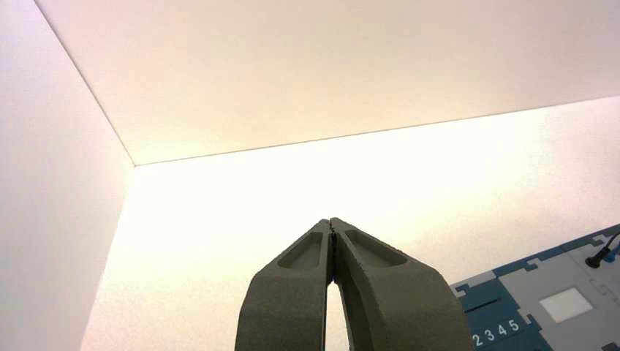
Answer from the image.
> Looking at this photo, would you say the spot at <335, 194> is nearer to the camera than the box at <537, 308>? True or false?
false
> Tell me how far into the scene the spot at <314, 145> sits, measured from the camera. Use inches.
approximately 26.2 in
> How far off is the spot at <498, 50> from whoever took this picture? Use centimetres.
approximately 60.3 cm
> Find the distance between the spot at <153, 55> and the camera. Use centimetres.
approximately 50.5 cm
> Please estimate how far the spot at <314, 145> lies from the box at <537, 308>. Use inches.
approximately 17.9 in
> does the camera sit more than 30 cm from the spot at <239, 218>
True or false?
true
